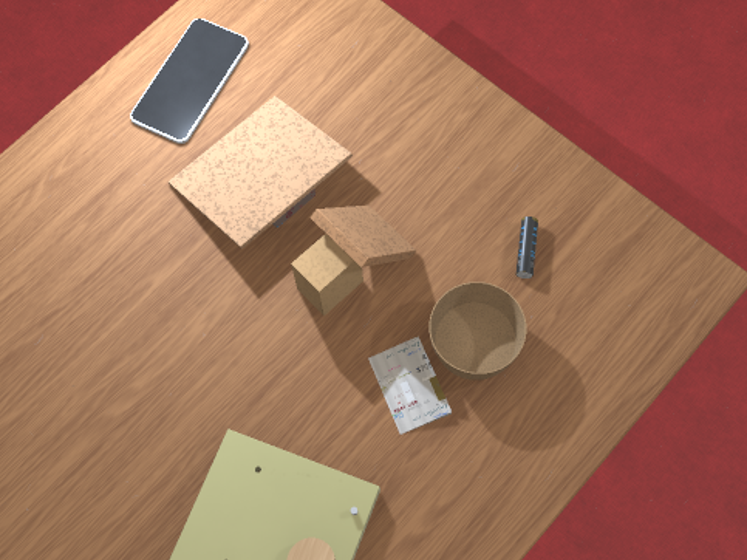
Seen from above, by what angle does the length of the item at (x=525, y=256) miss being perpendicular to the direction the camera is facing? approximately 82°
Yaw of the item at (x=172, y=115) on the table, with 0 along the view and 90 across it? approximately 31°
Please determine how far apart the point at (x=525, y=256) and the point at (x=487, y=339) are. approximately 9.8 cm
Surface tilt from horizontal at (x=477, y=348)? approximately 0°
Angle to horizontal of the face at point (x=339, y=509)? approximately 0°
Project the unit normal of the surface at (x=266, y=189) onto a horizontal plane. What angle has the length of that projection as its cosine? approximately 74°
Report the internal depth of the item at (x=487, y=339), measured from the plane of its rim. approximately 4.1 cm
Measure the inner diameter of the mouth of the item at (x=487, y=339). approximately 9.5 cm
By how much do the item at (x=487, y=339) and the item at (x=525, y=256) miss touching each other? approximately 3.9 cm
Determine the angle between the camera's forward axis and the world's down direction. approximately 22°
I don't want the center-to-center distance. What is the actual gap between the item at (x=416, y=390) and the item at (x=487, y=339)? approximately 1.0 cm
